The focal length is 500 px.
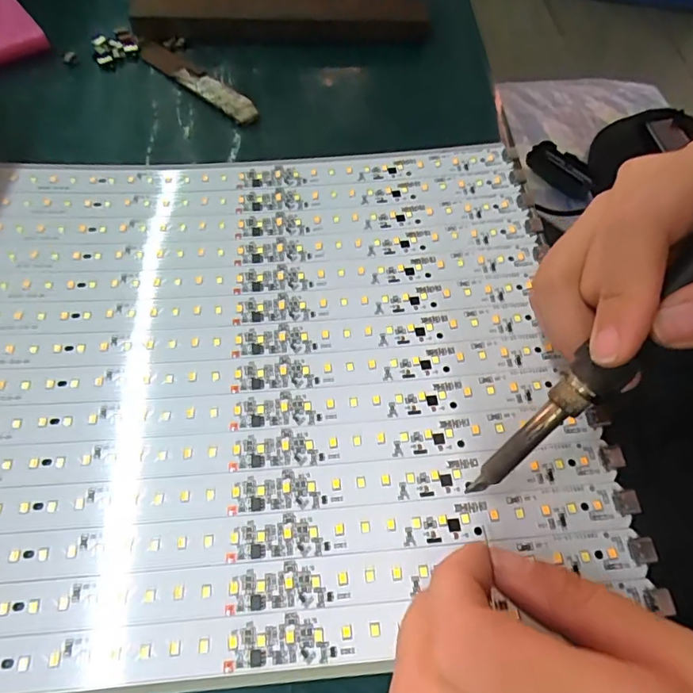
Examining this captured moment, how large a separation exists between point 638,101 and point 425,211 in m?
0.895

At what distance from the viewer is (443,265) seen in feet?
0.808

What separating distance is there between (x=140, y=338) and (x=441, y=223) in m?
0.159

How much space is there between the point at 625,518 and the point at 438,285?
4.93 inches

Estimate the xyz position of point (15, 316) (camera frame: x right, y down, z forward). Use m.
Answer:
(-0.151, -0.014, 0.226)

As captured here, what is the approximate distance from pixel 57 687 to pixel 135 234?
0.194m

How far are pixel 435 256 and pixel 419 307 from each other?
31 mm

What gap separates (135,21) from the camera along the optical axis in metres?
0.328

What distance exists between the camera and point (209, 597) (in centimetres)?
17.9

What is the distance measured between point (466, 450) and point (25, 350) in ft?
0.646

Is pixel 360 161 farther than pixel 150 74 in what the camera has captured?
No

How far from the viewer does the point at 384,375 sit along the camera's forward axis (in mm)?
220

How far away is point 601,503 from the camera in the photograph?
0.191 meters

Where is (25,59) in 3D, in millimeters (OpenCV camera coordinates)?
(-204, -183, 316)

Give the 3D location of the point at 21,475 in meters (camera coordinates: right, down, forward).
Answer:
(-0.128, 0.051, 0.196)

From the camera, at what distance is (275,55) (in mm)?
354

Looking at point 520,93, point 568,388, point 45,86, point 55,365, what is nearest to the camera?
point 568,388

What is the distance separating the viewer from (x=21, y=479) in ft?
0.639

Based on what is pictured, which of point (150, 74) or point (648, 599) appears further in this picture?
point (150, 74)

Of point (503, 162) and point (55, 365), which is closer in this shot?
point (55, 365)

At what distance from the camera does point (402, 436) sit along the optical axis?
0.207 m

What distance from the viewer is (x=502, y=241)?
0.826ft

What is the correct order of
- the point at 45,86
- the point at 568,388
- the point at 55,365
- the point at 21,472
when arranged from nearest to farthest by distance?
1. the point at 568,388
2. the point at 21,472
3. the point at 55,365
4. the point at 45,86
